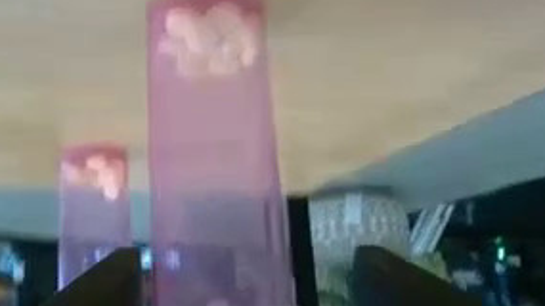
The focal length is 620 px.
Q1. Range to the pink bottle seen at (x=217, y=161)? In centimeters, please. Tell me briefly.
A1. Estimated at 10.8 cm.

Q2. the depth at the spot at pixel (x=153, y=0)? In centimeters, please. Tell me briefly.
A2. Estimated at 11.1 cm.

Q3. Tell me the distance from the camera to the spot at pixel (x=303, y=230). In centimeters, please. Tell me briefly.
A3. Roughly 28.6 cm.

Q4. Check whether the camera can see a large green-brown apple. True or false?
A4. False.

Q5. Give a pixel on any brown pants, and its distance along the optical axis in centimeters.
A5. I don't see the brown pants anywhere in the frame.

